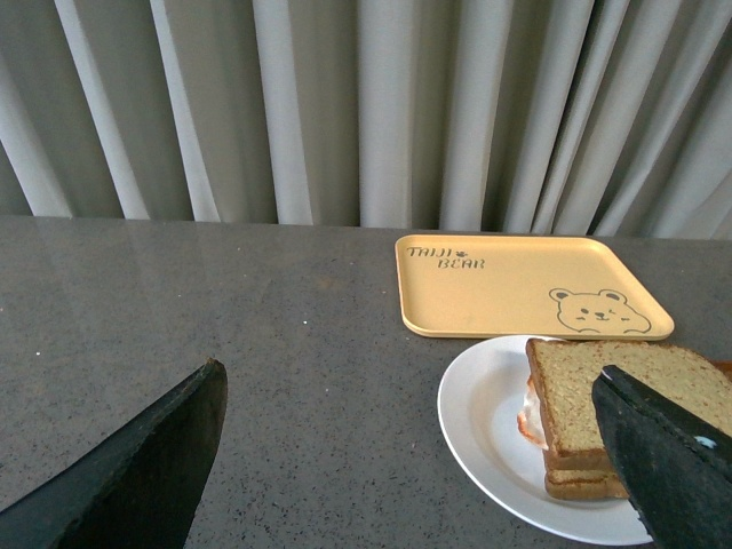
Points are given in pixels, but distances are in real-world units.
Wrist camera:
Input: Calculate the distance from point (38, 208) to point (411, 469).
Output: 0.732 m
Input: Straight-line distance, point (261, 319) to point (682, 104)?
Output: 0.595 m
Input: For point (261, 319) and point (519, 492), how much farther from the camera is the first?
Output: 0.201 m
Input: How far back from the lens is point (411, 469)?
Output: 0.353 m
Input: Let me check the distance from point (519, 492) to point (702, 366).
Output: 0.175 m
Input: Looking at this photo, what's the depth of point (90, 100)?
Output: 0.614 m
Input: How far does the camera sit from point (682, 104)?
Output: 0.582 m
